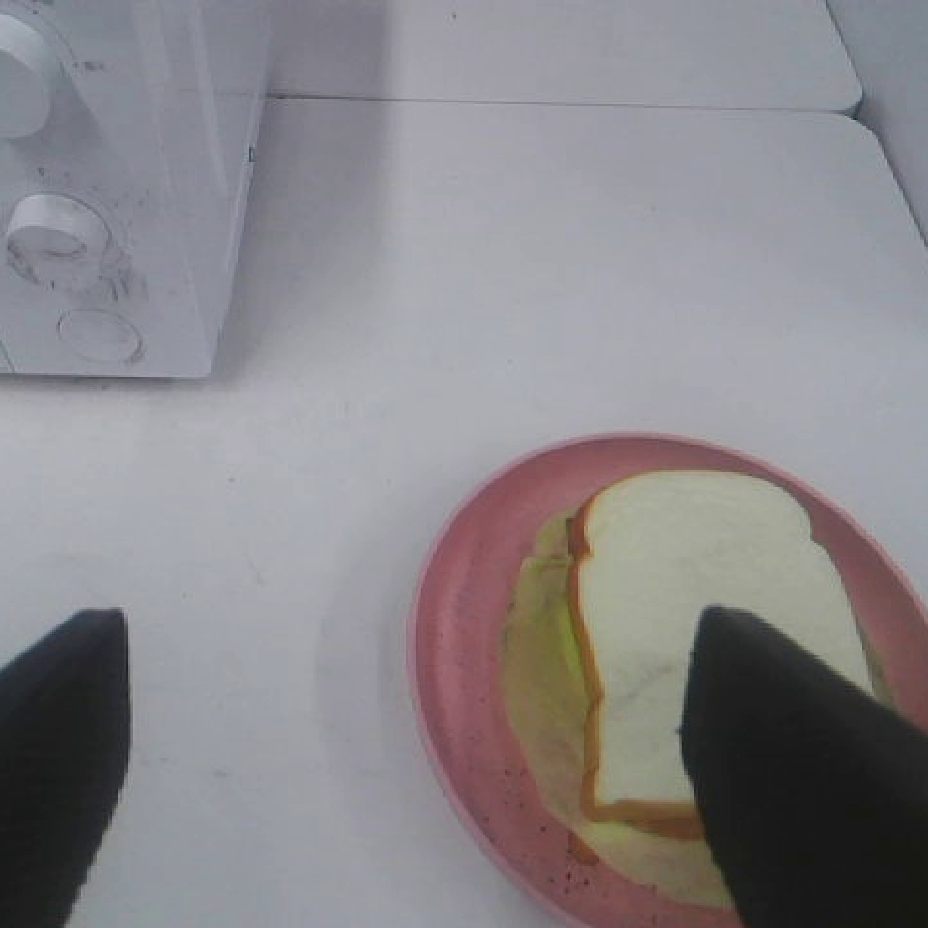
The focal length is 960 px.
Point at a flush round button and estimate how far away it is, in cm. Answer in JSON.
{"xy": [95, 333], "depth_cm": 43.4}
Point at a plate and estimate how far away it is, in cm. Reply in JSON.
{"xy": [482, 546], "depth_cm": 41.2}
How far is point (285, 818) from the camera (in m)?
0.359
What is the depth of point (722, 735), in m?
0.110
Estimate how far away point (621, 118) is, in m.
0.615
